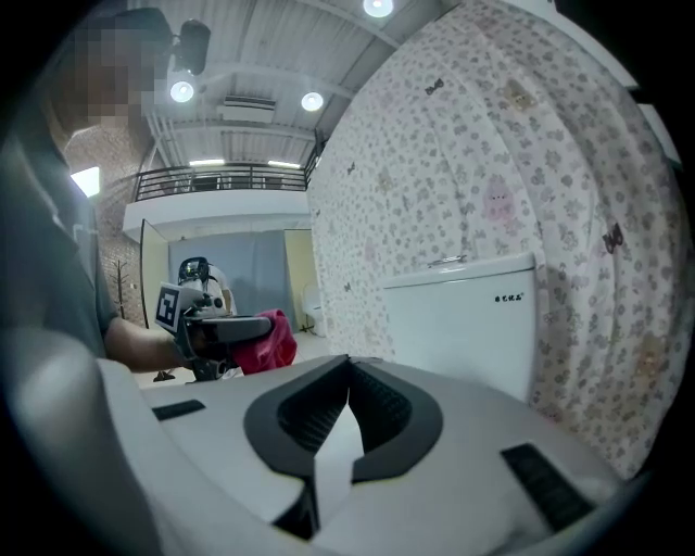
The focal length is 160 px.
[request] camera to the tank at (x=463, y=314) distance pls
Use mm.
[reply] 279 mm
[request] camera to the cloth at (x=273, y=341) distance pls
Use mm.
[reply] 203 mm
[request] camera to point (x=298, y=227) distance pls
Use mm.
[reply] 3462 mm
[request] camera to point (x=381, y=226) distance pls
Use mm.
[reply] 745 mm
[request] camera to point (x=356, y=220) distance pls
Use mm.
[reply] 909 mm
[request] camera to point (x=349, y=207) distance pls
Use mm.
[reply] 953 mm
